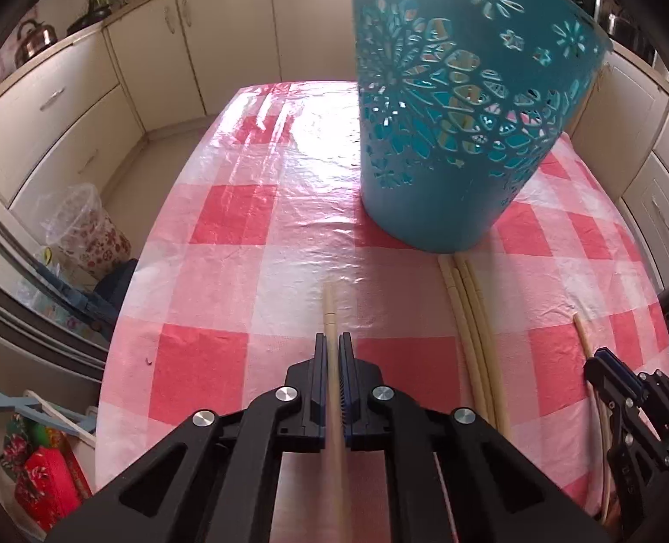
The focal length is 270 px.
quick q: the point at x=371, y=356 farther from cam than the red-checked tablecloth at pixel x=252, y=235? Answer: no
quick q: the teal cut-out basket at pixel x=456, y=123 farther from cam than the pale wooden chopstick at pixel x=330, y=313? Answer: no
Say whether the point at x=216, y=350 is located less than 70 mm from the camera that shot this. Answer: no
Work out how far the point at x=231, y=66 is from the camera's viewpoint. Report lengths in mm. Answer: 783 mm
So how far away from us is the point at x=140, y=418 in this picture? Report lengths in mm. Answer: 100 mm
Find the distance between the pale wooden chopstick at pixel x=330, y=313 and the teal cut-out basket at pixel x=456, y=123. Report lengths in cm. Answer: 10.9 cm
